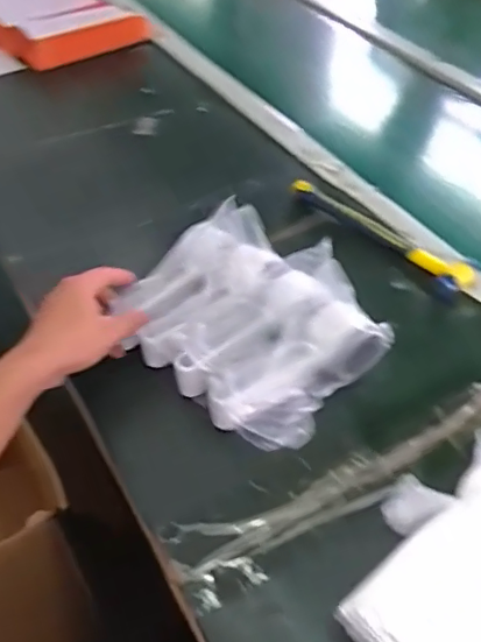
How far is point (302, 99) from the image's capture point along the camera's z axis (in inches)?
70.50

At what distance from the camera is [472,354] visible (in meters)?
0.631

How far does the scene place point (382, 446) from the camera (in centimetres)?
55.9

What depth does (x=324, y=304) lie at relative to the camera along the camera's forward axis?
1.963 feet

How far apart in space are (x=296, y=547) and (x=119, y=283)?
0.969ft

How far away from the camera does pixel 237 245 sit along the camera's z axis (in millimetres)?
643

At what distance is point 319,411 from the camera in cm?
57.9

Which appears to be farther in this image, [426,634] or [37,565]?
[37,565]

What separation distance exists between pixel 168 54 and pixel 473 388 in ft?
2.588

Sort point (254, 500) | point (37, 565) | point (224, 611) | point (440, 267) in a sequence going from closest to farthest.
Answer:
point (224, 611), point (254, 500), point (440, 267), point (37, 565)

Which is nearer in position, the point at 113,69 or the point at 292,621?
the point at 292,621

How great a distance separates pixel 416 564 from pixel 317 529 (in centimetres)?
8.5

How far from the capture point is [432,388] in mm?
604

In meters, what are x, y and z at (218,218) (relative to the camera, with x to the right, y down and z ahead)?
(-0.022, -0.099, 0.636)

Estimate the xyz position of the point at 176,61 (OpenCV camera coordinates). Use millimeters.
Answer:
(-107, -433, 1091)

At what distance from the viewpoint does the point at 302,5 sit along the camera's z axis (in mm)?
1458

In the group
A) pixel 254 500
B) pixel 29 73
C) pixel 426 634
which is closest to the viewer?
pixel 426 634

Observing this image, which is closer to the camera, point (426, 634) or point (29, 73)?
point (426, 634)

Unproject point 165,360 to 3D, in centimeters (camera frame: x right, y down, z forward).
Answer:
(-6.8, 3.6, 59.7)

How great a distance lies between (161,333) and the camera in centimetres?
59.1

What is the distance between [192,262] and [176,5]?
4.238 ft

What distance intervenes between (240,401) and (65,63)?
77.4cm

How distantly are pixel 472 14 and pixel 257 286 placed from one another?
140.7 centimetres
